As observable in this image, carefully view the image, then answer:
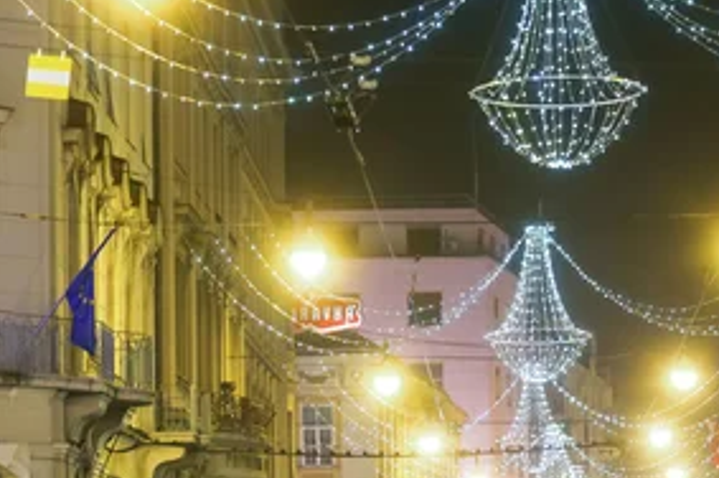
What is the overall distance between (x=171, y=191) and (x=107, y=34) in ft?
28.1

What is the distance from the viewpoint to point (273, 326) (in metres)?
74.8

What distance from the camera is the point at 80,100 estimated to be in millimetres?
40049

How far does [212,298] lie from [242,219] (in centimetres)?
736

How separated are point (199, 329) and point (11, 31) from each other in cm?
1963

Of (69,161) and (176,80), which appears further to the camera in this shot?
(176,80)

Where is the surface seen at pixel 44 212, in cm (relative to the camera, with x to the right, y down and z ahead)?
(-427, -36, 3898)

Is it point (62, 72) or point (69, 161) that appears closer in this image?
point (62, 72)

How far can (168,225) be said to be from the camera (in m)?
52.0

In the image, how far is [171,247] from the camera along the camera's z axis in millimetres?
52103

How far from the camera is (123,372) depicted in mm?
43343

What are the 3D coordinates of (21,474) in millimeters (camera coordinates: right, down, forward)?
(-4587, 3196, 38880)

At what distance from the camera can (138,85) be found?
44486 millimetres

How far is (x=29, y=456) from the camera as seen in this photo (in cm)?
3879

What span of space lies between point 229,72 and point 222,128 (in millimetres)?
2150

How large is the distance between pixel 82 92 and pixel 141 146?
779 centimetres

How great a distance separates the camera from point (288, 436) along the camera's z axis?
79213 millimetres

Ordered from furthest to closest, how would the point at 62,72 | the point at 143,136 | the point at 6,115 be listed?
the point at 143,136 > the point at 6,115 > the point at 62,72

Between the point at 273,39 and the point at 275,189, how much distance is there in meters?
5.84

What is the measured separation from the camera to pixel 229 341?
64.0 m

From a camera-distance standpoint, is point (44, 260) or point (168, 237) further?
point (168, 237)

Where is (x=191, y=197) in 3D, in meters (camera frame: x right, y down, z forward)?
(-3.25, -0.81, 55.60)

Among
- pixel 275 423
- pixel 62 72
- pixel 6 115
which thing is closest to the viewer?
pixel 62 72
